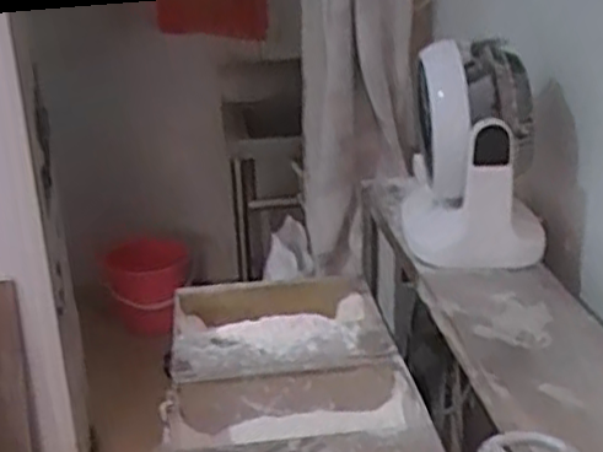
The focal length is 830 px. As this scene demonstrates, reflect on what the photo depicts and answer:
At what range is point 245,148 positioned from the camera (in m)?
2.624

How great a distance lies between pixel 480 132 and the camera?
3.409 feet

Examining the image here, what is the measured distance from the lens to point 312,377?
1.036 metres

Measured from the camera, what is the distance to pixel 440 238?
1.149 metres

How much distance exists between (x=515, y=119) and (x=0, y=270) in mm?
1106

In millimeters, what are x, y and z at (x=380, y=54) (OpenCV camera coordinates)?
(169, -369, 1794)

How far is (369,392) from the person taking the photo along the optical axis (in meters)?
1.064

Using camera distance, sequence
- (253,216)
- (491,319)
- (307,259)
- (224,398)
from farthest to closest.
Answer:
(253,216)
(307,259)
(224,398)
(491,319)

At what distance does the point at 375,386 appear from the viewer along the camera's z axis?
106.3 cm

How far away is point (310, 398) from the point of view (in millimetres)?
1053

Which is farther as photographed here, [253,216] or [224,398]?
[253,216]

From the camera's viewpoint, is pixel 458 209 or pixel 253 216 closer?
pixel 458 209

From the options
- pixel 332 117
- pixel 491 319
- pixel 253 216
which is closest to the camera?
pixel 491 319

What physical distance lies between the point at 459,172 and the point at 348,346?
0.269m

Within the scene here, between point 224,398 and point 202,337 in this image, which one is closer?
point 224,398

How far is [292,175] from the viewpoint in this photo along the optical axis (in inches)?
110.07

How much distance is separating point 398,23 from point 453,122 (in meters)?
0.765

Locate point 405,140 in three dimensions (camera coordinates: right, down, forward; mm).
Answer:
(234, -191, 1867)

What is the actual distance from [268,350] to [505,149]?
39.1 cm

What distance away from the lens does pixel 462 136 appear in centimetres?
106.8

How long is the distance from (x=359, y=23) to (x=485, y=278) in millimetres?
828

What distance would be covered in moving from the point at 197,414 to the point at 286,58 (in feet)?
5.022

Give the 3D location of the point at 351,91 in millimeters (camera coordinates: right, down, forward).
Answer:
(107, -287, 1777)
